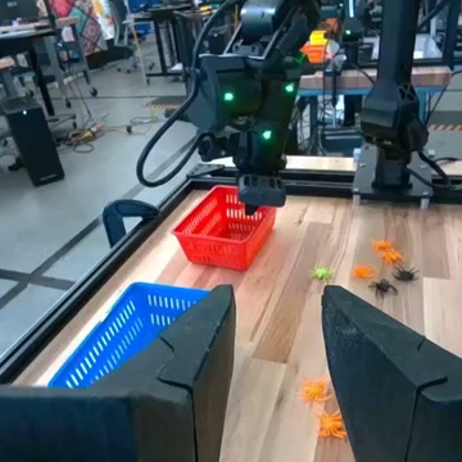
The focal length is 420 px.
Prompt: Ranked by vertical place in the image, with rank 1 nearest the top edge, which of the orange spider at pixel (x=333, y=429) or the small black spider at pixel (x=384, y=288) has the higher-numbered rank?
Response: the orange spider

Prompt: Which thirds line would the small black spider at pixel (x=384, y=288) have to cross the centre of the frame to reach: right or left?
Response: left

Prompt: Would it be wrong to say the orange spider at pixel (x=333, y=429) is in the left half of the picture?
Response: yes

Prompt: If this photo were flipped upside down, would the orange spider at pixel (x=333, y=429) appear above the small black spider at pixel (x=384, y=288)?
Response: yes

